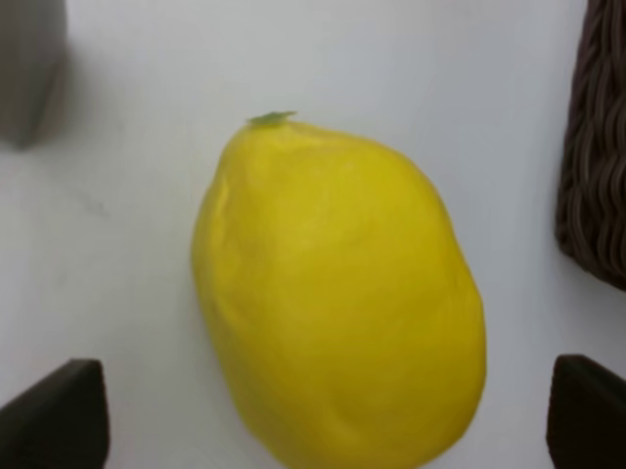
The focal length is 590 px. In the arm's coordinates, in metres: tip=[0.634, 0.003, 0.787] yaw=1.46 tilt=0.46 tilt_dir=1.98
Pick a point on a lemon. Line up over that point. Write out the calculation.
Lemon: pixel (336, 299)
Where the gripper would land: (336, 389)
Gap right in the picture: about 0.000 m
Gap up in the picture: about 0.019 m
Picture right, in the arm's axes = (cos(yaw), sin(yaw)) = (cos(1.46), sin(1.46)) = (0.111, 0.994)
Picture up, in the arm's axes = (-sin(yaw), cos(yaw)) = (-0.994, 0.111)
Move = gap right * picture right + gap up * picture up = 0.000 * (0.111, 0.994) + 0.019 * (-0.994, 0.111) = (-0.019, 0.002) m
New position = tip + move = (0.634, 0.003) + (-0.019, 0.002) = (0.615, 0.005) m
Distance to move = sqrt((-0.019)^2 + 0.002^2) = 0.019 m
Lined up before moving (within 0.02 m)? 0.019 < 0.02, so yes
